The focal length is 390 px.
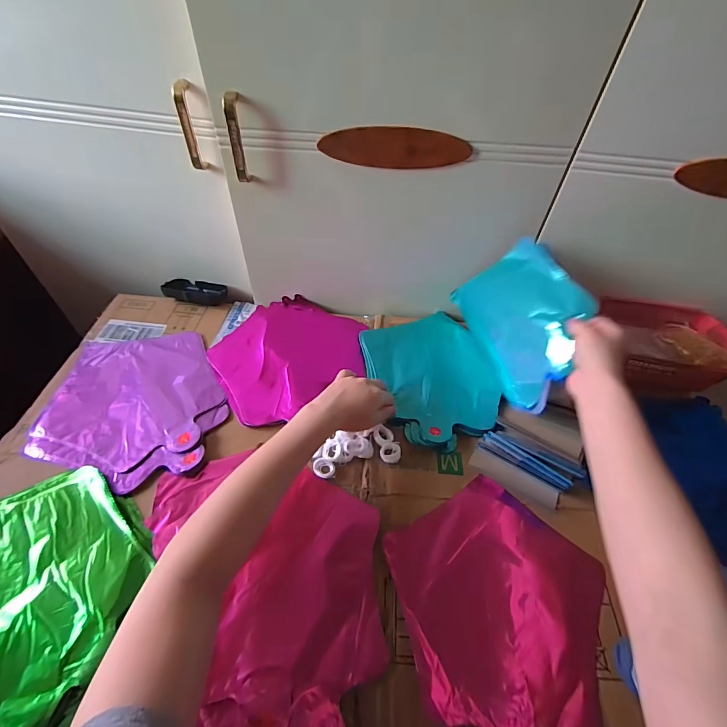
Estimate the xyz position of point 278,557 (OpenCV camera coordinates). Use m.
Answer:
(-0.095, 0.216, 0.429)

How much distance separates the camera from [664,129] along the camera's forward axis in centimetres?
73.1

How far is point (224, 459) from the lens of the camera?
1.665 feet

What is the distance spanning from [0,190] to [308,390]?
2.248ft

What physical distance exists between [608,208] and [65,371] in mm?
1125

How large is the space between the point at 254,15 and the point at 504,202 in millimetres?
453

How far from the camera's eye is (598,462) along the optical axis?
0.382m

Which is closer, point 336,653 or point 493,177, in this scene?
point 336,653

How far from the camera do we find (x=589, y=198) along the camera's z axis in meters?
0.894

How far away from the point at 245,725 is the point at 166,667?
0.435 ft

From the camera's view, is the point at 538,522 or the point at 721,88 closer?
the point at 538,522

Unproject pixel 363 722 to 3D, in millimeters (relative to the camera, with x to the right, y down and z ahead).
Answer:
(0, 333, 358)

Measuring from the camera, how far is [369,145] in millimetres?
489

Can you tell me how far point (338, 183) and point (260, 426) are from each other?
407 mm

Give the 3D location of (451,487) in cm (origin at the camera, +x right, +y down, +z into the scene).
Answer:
(11.4, 15.9, 49.4)

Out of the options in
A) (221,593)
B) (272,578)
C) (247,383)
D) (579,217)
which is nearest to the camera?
(221,593)

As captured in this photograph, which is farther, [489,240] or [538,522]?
[489,240]

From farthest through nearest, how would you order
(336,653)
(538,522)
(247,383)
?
(247,383) > (538,522) > (336,653)

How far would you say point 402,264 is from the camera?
2.278 feet

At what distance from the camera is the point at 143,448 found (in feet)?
1.645

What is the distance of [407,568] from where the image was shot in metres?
0.430

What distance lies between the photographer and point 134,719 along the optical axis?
23.4 centimetres

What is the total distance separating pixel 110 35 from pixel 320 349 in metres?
1.974
